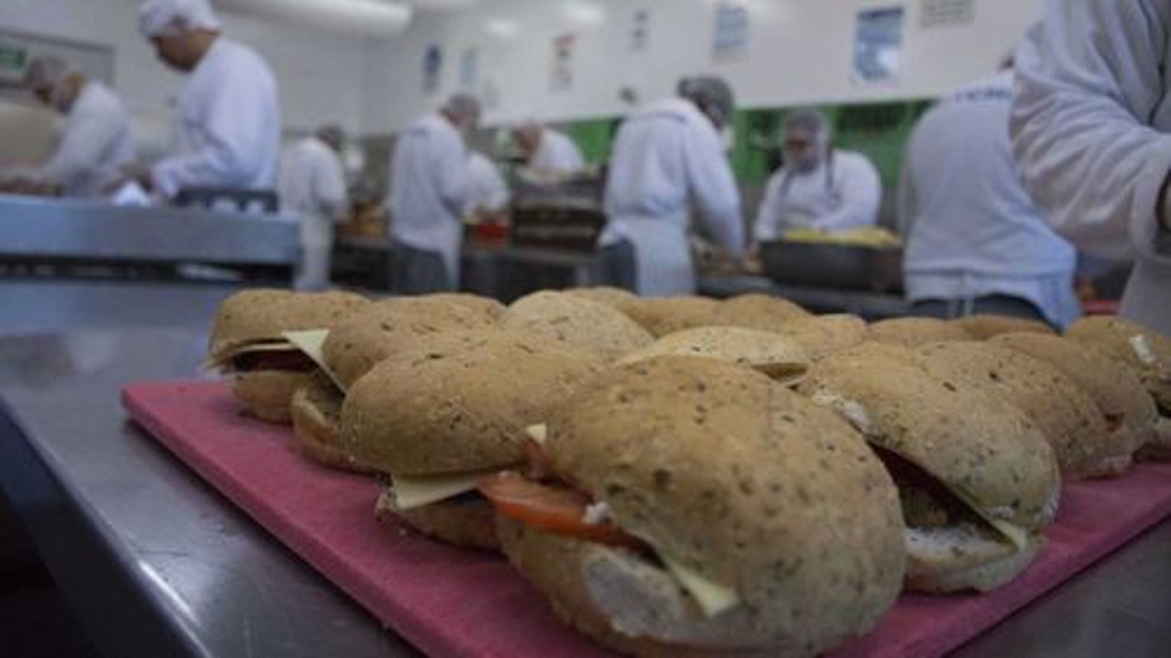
Need depth of the cheese slice at (432, 488) from the camera.
1: 746 millimetres
2: 473 millimetres
Answer: 2
Distance of the tomato slice at (549, 509) from the lens?
1: 71 millimetres
2: 126 millimetres
3: 401 millimetres
4: 225 millimetres
Answer: 3
